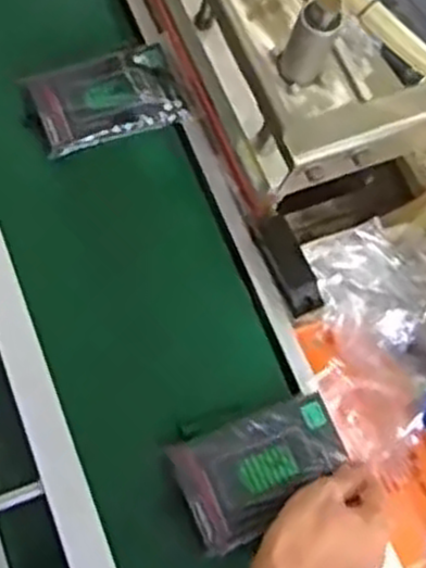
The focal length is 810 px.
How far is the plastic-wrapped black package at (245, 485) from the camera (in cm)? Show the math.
Edges: (185, 505), (339, 437)
Real size ≈ 13.0 cm
Apparent size = sqrt((339 - 185)^2 + (505 - 437)^2) = 168 px
Depth = focal length * real size / apparent size = 810 * 13.0 / 168 = 62.7 cm
